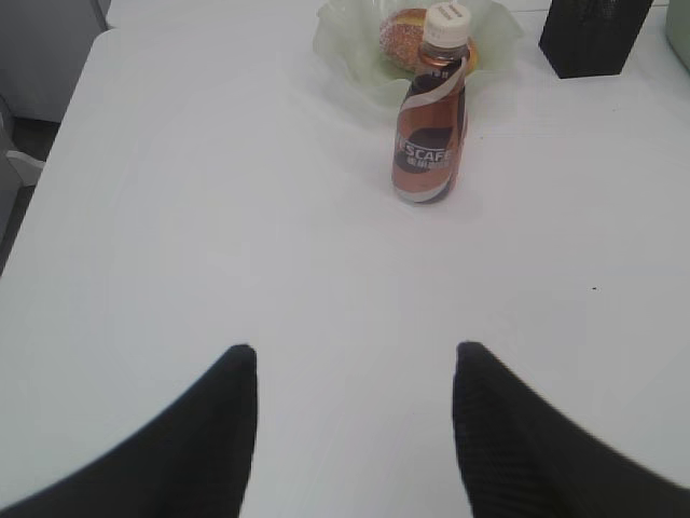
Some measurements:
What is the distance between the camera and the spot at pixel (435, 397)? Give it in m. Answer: Depth: 0.366 m.
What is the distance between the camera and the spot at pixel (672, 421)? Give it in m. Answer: Depth: 0.355 m.
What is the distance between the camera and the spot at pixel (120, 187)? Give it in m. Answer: Depth: 0.492 m.
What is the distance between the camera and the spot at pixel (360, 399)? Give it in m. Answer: Depth: 0.365 m.
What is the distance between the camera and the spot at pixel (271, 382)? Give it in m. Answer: Depth: 0.372 m.
